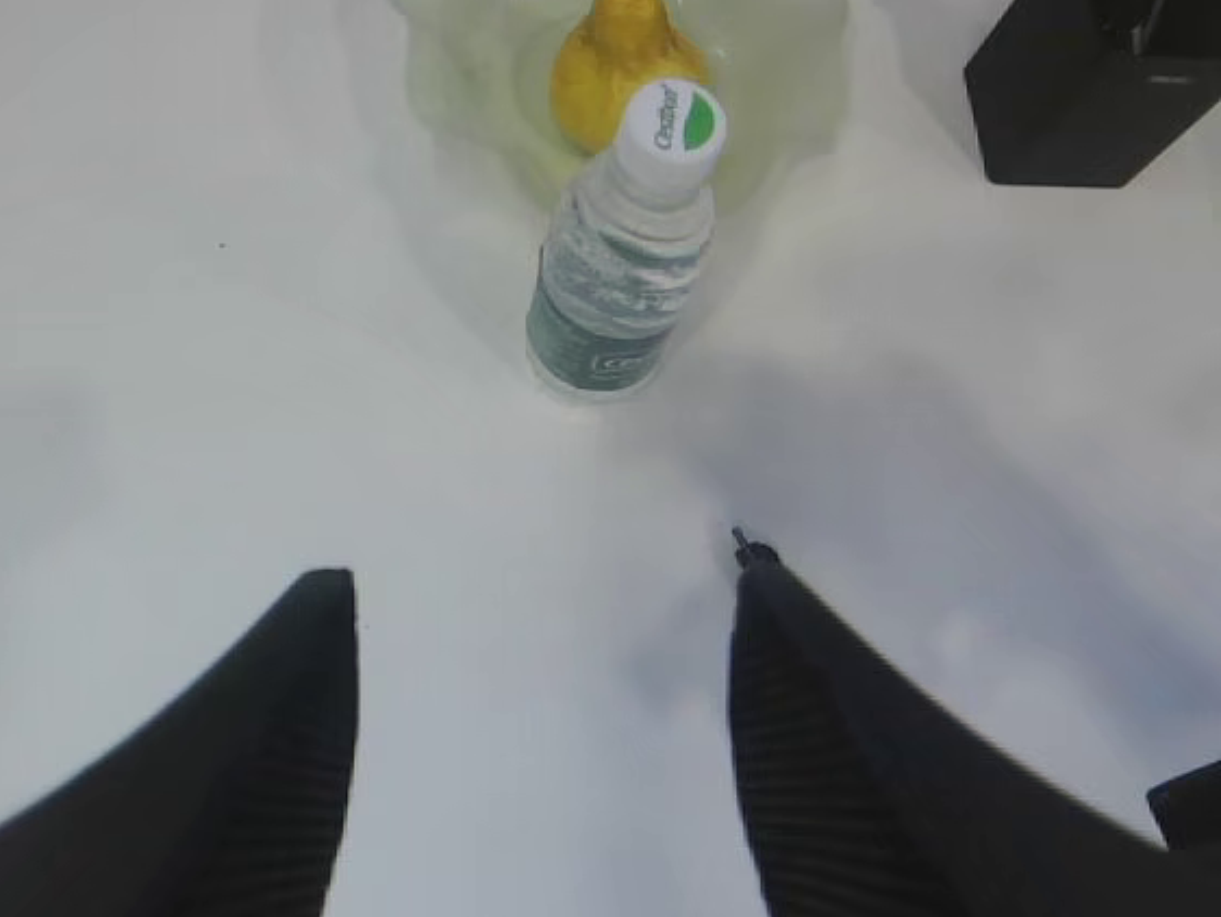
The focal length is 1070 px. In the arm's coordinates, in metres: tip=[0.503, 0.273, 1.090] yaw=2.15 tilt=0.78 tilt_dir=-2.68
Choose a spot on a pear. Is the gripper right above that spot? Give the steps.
Pear: pixel (628, 44)
Going straight down, the gripper lands at: (435, 772)
Gap right in the picture ~ 0.067 m
Gap up in the picture ~ 0.291 m
Picture right, in the arm's axes = (cos(yaw), sin(yaw)) = (cos(2.15), sin(2.15)) = (-0.547, 0.837)
Picture up, in the arm's axes = (-sin(yaw), cos(yaw)) = (-0.837, -0.547)
Move = gap right * picture right + gap up * picture up = 0.067 * (-0.547, 0.837) + 0.291 * (-0.837, -0.547) = (-0.280, -0.103) m
Target = tip + move = (0.503, 0.273) + (-0.280, -0.103) = (0.223, 0.170) m
Length of the move = sqrt((-0.280)**2 + (-0.103)**2) = 0.298 m
Lined up (within 0.02 m)? 0.298 >= 0.02, so no
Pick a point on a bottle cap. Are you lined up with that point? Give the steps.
Bottle cap: pixel (672, 131)
Going straight down, the gripper lands at: (435, 772)
Gap right in the picture ~ 0.056 m
Gap up in the picture ~ 0.171 m
Picture right, in the arm's axes = (cos(yaw), sin(yaw)) = (cos(2.15), sin(2.15)) = (-0.547, 0.837)
Picture up, in the arm's axes = (-sin(yaw), cos(yaw)) = (-0.837, -0.547)
Move = gap right * picture right + gap up * picture up = 0.056 * (-0.547, 0.837) + 0.171 * (-0.837, -0.547) = (-0.174, -0.047) m
Target = tip + move = (0.503, 0.273) + (-0.174, -0.047) = (0.329, 0.226) m
Length of the move = sqrt((-0.174)**2 + (-0.047)**2) = 0.180 m
Lined up (within 0.02 m)? 0.180 >= 0.02, so no
